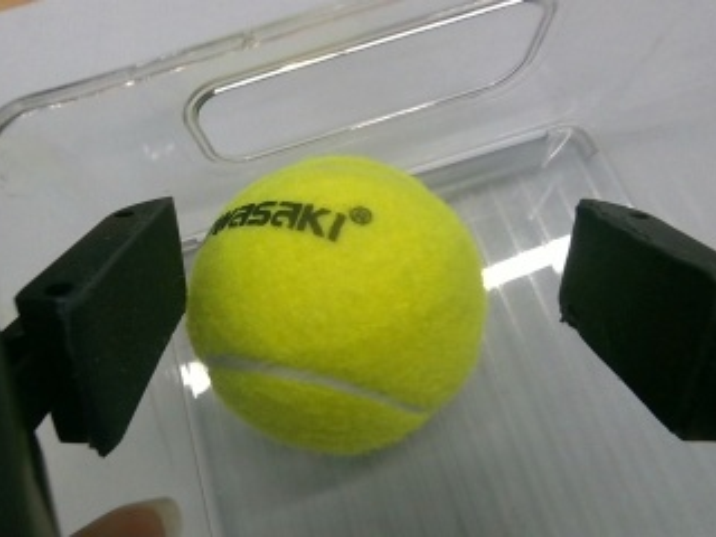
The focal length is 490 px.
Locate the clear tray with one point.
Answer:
(70, 135)

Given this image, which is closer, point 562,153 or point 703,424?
point 703,424

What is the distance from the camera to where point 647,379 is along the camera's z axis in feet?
0.267

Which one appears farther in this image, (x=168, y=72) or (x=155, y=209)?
(x=168, y=72)

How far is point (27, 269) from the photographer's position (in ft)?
0.520

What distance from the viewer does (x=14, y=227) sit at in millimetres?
165

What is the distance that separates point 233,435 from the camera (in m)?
0.133

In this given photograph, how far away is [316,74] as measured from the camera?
17.4cm

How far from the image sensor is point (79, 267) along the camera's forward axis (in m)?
0.072

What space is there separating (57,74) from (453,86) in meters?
0.153

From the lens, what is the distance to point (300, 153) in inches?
6.48

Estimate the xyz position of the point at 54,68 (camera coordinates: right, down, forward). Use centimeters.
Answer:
(-12.0, -8.0, 18.8)

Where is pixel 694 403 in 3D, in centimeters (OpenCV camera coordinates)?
(5.0, 2.0, 7.4)

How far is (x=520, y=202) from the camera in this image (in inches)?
6.03

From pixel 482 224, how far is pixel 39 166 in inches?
6.20

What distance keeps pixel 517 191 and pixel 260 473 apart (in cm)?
11.3

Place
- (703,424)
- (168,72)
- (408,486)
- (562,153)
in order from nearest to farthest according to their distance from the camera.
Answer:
1. (703,424)
2. (408,486)
3. (562,153)
4. (168,72)

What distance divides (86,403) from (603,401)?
12.7 centimetres
